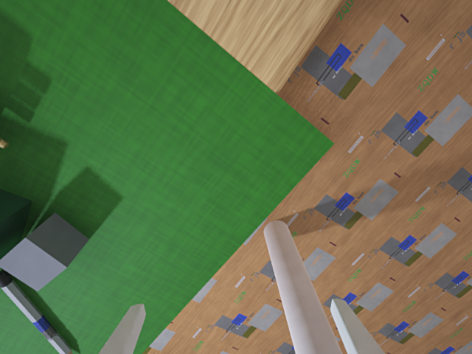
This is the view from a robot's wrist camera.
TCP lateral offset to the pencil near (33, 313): 7 inches to the left.
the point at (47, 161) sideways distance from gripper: 5 inches to the left.
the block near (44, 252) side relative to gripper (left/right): Left.
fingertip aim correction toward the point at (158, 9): 2 inches to the left / 5 inches up.
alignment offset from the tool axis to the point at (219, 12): 0 inches to the left / 5 inches up.
